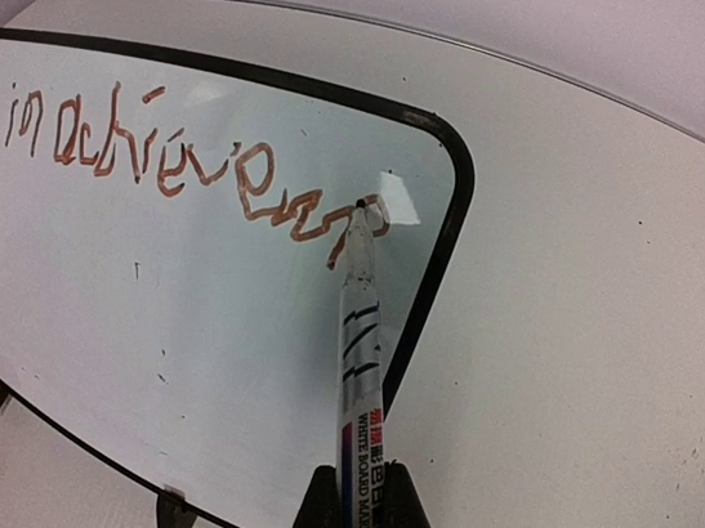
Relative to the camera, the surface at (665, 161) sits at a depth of forty-one centimetres.
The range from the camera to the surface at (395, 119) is thirteen centimetres.
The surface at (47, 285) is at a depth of eighteen centimetres.
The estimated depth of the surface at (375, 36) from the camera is forty-seven centimetres.
